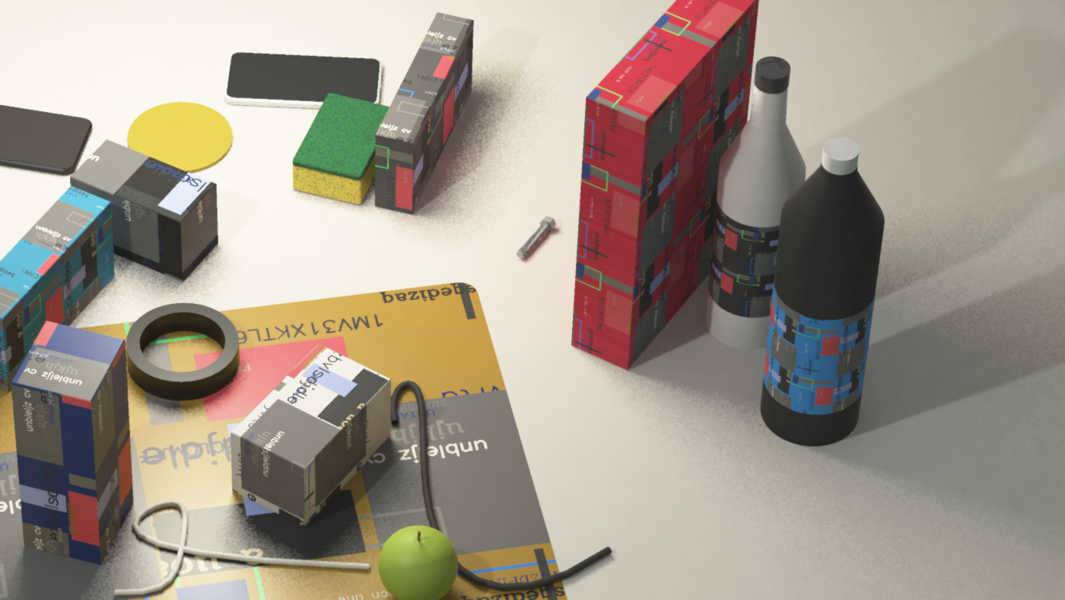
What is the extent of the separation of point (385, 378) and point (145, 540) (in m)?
0.25

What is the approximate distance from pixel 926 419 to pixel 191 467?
651 mm

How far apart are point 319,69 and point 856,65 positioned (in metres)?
0.53

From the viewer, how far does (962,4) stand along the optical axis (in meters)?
3.88

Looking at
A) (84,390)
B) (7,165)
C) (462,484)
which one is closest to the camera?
(84,390)

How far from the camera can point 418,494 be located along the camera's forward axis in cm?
336.6

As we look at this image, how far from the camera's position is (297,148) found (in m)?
3.69

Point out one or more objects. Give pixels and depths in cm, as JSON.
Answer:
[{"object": "bottle", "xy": [752, 213], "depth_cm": 339.7}, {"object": "coaster", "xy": [182, 135], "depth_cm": 368.6}]

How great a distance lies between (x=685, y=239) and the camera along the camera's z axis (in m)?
3.48

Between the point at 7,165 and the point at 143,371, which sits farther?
the point at 7,165

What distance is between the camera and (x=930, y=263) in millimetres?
3601

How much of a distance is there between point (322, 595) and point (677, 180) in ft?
1.58

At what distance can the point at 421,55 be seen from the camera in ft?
11.98

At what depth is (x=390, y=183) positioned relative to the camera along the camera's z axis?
3603mm

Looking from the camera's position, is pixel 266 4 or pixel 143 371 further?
pixel 266 4

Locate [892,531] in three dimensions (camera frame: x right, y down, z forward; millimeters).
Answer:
(311, 199, 3355)

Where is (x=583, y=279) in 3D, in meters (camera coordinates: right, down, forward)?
(0.045, -0.018, 3.443)

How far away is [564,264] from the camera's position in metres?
3.58
